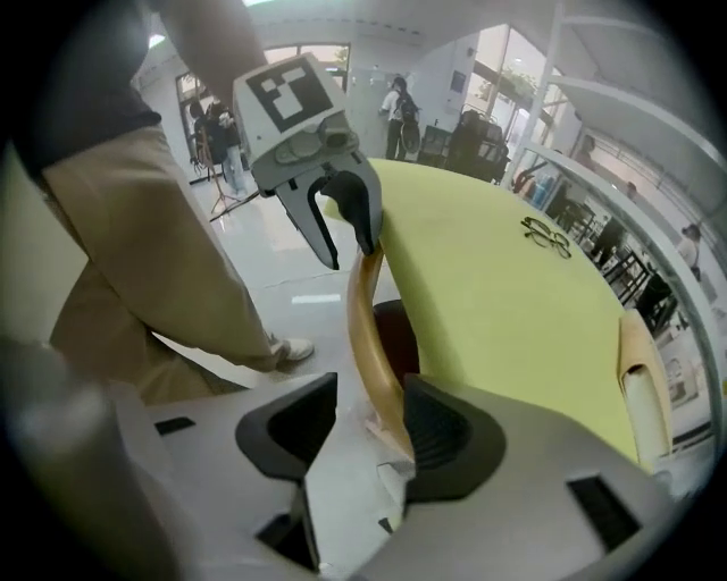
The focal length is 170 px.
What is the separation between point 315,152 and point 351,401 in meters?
0.85

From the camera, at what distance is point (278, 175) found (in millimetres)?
123

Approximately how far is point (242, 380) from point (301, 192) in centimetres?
93.0

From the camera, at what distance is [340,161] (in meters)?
0.14

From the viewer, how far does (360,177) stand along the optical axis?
158 millimetres

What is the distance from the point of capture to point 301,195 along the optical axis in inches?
5.41

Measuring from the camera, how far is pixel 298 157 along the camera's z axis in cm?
11.9

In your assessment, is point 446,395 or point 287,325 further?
point 287,325

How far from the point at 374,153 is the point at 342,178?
11.737 feet

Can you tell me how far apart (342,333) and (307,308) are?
0.885 feet

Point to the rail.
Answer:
(367,318)

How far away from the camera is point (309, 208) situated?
0.14 m

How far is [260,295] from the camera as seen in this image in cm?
101.7

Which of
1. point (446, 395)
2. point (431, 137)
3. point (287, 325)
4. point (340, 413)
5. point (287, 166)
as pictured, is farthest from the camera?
point (431, 137)

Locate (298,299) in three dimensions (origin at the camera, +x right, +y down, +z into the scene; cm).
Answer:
(-43.3, 5.1, 103.4)

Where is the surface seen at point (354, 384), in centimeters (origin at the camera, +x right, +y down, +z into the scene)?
(-5.7, 44.4, 75.6)

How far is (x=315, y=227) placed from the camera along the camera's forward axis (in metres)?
0.15

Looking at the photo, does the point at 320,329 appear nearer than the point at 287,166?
No
